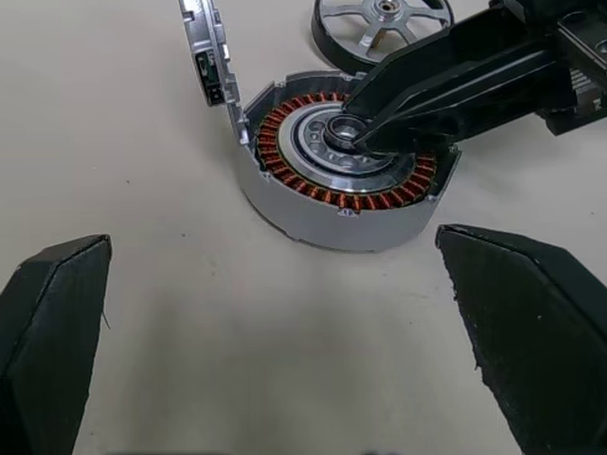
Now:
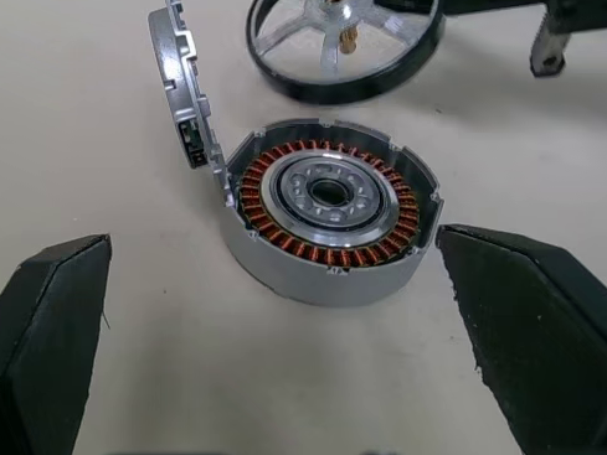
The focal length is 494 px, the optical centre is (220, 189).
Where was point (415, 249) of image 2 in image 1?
[429, 197]
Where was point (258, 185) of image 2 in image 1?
[276, 132]
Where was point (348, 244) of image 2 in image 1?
[361, 190]
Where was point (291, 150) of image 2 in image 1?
[310, 101]
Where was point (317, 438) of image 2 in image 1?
[325, 369]
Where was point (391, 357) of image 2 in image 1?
[401, 300]
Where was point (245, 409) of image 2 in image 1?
[255, 341]
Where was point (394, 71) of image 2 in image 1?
moved
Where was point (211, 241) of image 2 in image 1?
[227, 187]
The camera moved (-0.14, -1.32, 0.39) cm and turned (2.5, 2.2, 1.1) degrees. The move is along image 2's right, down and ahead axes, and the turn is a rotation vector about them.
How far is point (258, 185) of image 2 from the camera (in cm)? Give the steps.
Same point in image 1: (276, 132)
Lens distortion: small
Corrected for the turn = (276, 132) rotated by (-2.5, -2.2, -1.1) degrees = (256, 153)
Disparity in y = 153 - 185 = -32 px
Pixels from centre = 153 - 189 = -36 px
Depth = (focal length × move down - pixels from centre × move ahead) / disparity = (494 × (-1.32) - (-36) × 0.39) / (-32) = (-652.08 - (-14.04)) / (-32) = -638.04 / (-32) = 19.9 cm
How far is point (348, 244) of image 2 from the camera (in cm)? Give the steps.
Same point in image 1: (361, 190)
Lens distortion: small
Corrected for the turn = (361, 190) rotated by (-2.5, -2.2, -1.1) degrees = (341, 209)
Disparity in y = 209 - 244 = -35 px
Pixels from centre = 209 - 189 = 20 px
Depth = (focal length × move down - pixels from centre × move ahead) / disparity = (494 × (-1.32) - 20 × 0.39) / (-35) = (-652.08 - 7.8) / (-35) = -659.88 / (-35) = 18.9 cm
